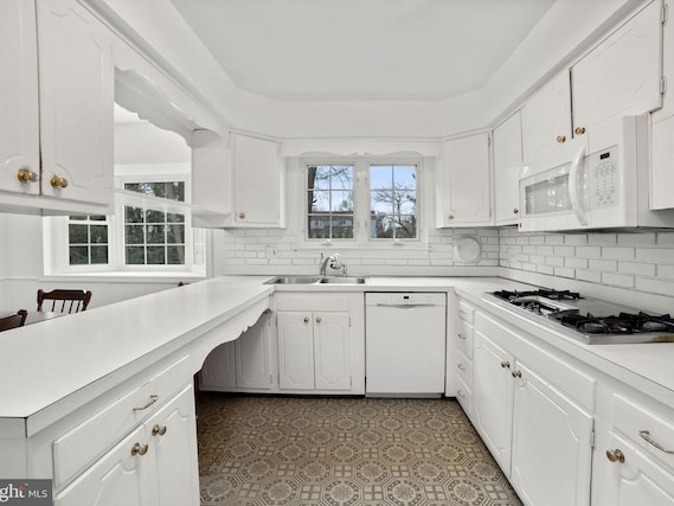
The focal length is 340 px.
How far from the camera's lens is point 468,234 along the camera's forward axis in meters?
3.12

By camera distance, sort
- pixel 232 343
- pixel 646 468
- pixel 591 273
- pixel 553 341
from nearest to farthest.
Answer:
pixel 646 468, pixel 553 341, pixel 591 273, pixel 232 343

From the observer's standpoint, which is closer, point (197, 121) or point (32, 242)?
point (197, 121)

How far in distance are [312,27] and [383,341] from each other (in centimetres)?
215

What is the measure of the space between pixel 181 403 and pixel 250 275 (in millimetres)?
2011

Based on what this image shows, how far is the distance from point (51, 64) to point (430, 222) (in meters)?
2.75

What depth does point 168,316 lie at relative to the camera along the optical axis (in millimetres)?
1543

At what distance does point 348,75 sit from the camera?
8.14ft

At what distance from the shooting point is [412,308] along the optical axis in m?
2.55

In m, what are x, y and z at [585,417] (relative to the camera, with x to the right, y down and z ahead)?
(0.80, 0.53, 1.05)

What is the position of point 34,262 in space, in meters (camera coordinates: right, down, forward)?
(-2.86, 0.09, 3.30)

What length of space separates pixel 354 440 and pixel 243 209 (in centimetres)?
195

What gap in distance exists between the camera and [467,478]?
1.75 m

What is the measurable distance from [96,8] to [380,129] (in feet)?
6.66

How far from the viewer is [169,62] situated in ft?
5.99

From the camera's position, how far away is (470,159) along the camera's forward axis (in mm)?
2733

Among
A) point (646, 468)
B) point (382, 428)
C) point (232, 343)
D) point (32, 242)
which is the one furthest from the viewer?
point (32, 242)

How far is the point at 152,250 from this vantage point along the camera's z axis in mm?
3605

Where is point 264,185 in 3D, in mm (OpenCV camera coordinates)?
(-620, -584, 2933)

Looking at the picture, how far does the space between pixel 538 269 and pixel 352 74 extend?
6.51 feet

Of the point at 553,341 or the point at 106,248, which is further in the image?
the point at 106,248

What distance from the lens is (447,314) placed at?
8.32 feet

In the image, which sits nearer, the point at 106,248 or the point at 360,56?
the point at 360,56
